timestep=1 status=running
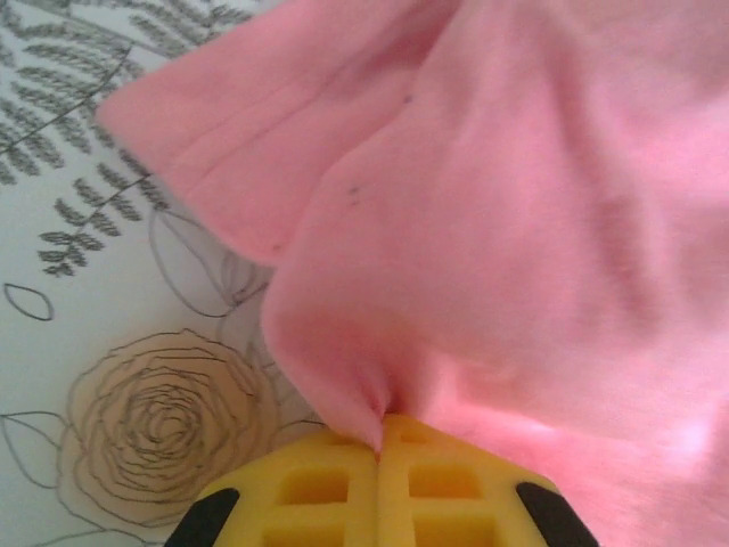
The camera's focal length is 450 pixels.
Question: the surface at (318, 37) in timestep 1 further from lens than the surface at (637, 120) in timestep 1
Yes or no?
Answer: No.

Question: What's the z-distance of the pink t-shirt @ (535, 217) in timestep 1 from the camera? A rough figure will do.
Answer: 11cm.

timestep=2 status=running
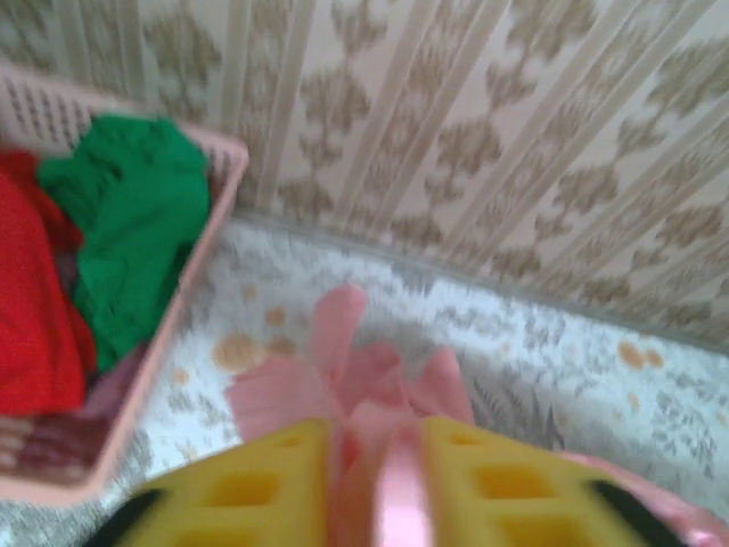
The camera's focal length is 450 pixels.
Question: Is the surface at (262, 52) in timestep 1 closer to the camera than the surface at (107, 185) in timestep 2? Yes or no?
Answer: Yes.

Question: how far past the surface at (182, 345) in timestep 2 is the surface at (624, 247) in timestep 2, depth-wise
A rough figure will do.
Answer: 14cm.

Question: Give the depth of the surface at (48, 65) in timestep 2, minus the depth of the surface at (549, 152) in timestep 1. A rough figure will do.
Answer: 30cm.

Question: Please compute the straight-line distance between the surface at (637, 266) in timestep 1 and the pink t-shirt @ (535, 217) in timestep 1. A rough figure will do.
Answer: 3cm.

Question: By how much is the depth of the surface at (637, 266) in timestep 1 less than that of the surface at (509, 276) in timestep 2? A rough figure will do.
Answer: 48cm.

